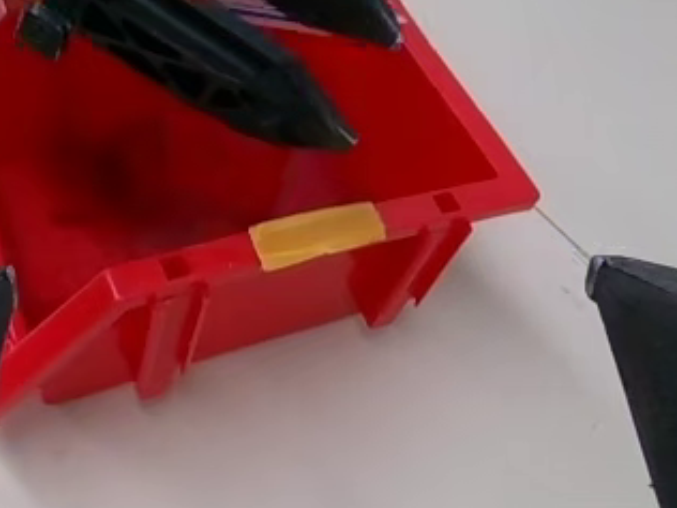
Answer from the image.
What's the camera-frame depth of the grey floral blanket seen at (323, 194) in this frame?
No grey floral blanket in view, so I can't say.
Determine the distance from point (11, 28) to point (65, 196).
~2.8 inches
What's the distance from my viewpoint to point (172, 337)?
~9.5 inches
